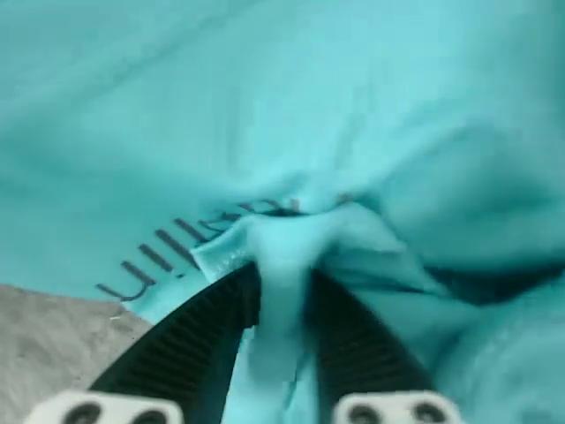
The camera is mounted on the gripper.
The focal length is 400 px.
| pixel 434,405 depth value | 7.4 cm. |
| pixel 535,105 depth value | 10.1 cm. |
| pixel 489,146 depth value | 10.4 cm. |
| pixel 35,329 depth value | 13.1 cm. |
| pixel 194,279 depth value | 12.5 cm. |
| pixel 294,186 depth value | 11.2 cm. |
